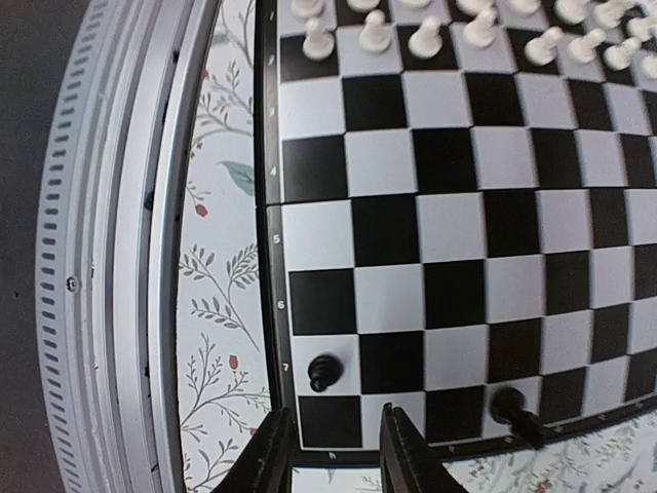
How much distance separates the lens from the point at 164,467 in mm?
189

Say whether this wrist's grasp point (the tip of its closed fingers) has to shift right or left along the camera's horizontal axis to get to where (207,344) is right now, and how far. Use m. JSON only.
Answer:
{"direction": "left", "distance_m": 0.071}

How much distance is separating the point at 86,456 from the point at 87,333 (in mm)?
112

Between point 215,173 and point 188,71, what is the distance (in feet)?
0.242

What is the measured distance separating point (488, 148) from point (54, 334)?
307 mm

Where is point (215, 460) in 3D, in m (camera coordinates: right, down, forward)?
(-0.073, 0.137, 0.185)

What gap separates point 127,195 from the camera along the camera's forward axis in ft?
0.636

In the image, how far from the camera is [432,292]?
157mm

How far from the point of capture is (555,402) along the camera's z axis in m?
0.148

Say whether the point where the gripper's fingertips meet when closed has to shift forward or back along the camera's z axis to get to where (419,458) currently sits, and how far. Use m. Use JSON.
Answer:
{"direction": "back", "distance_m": 0.028}

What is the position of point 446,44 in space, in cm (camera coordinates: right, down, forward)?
(6.1, -10.5, 15.8)

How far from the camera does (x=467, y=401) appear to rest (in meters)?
0.154

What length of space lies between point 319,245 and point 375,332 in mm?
48

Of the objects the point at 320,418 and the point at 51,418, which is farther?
the point at 51,418

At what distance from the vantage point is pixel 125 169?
195mm

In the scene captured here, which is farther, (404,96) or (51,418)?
(51,418)

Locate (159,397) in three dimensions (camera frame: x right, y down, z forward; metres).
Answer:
(-0.108, 0.097, 0.189)

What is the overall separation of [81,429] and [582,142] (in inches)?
15.16

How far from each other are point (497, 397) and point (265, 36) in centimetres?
22.9

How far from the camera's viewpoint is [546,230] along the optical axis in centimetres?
15.1

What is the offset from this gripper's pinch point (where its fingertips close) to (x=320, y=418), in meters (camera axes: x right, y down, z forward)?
(-0.006, 0.036, 0.069)

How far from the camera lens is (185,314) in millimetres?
188

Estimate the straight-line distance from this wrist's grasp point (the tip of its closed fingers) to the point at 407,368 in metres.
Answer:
0.074

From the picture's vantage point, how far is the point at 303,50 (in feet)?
0.546
